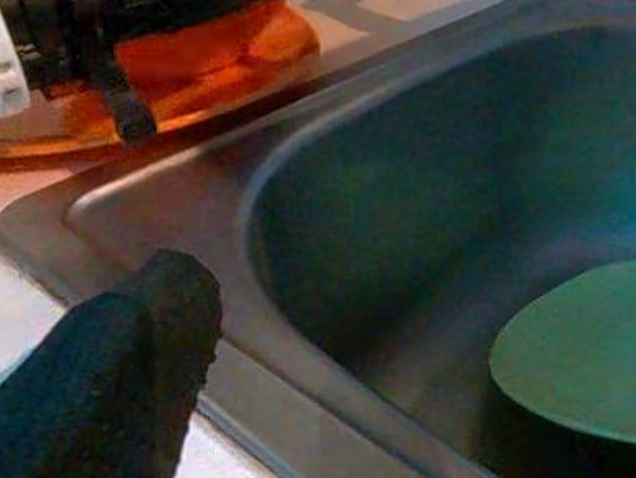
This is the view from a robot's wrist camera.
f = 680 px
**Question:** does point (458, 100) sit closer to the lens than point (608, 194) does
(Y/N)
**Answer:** Y.

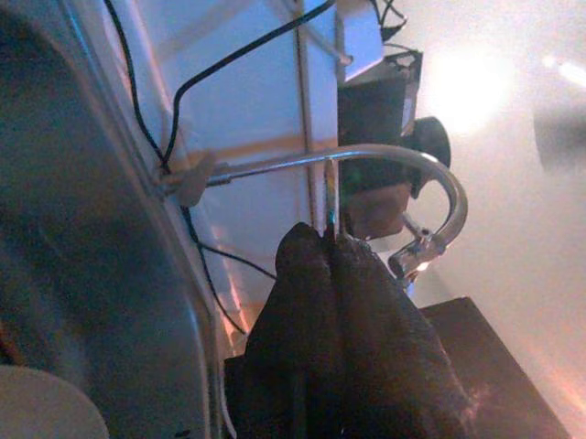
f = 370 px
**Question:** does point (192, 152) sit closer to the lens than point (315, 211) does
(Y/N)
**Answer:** Y.

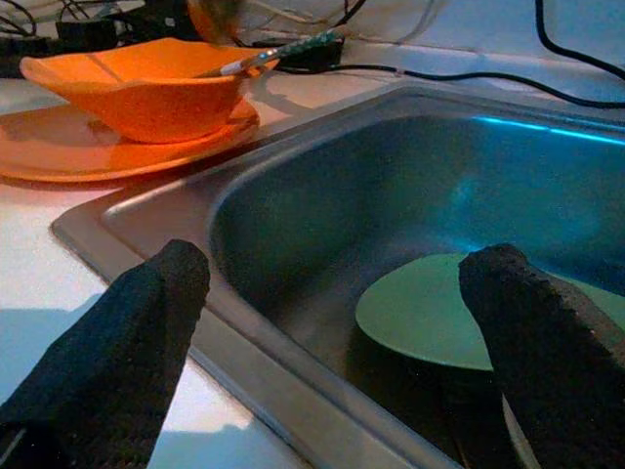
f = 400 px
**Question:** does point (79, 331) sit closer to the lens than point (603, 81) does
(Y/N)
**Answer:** Y.

